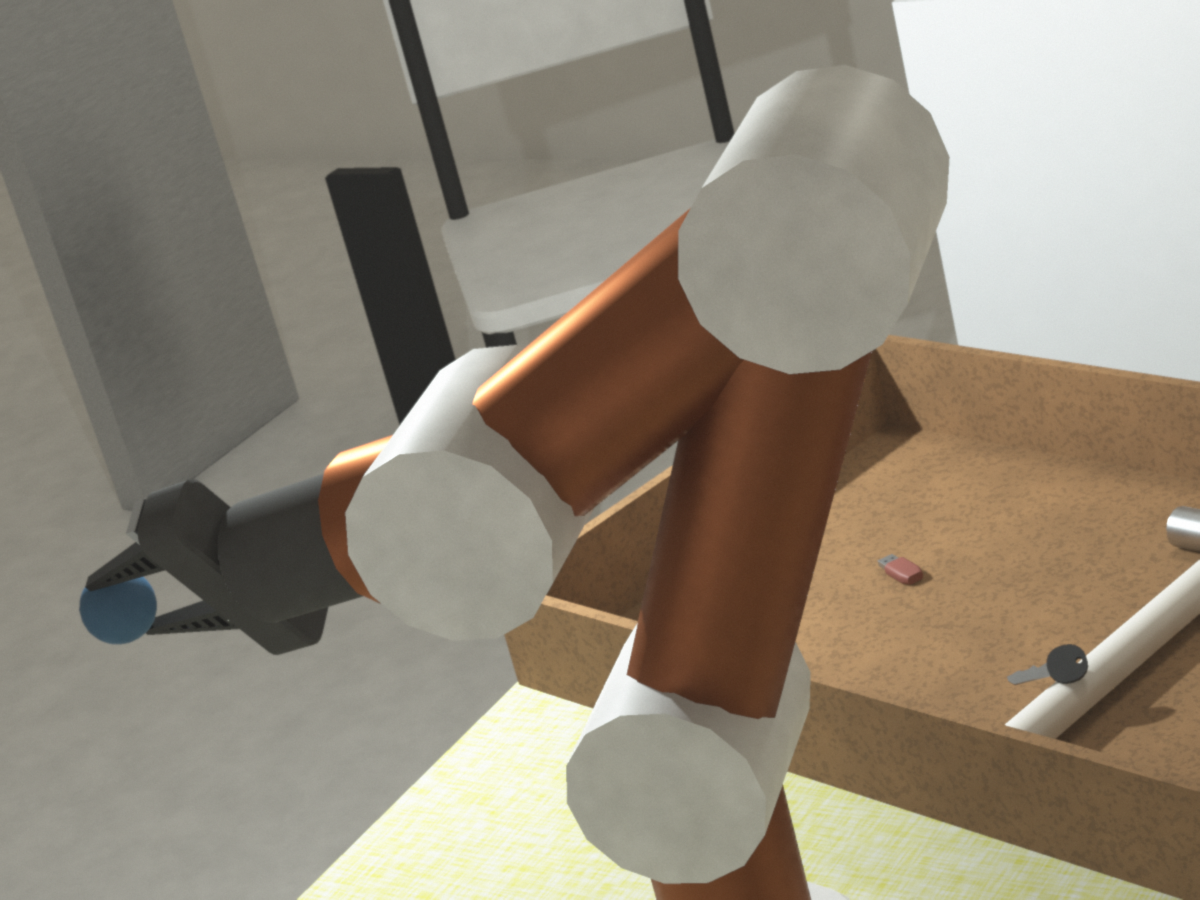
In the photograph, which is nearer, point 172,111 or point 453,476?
point 453,476

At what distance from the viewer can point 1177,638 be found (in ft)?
4.977

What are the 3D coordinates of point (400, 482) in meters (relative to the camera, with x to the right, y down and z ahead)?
(-0.090, 0.015, 1.114)

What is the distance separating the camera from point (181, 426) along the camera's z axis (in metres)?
3.942

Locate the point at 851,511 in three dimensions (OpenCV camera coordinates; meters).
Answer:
(0.179, 0.044, 1.767)

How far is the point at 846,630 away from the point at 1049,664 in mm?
191

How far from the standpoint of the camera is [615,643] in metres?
1.559

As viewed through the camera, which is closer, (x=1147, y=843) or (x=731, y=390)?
(x=731, y=390)

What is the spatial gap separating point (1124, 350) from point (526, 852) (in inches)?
34.01

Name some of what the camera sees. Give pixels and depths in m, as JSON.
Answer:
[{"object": "ball", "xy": [119, 611], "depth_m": 1.272}]

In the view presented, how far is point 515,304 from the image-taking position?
3031 mm

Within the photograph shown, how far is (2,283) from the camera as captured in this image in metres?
5.137

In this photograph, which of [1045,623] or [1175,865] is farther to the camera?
[1045,623]

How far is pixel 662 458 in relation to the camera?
362.8cm

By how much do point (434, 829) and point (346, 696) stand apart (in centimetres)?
170.1

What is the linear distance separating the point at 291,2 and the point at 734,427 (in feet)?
14.051

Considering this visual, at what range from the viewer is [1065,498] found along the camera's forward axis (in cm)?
170.9

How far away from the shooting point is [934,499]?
5.753 ft
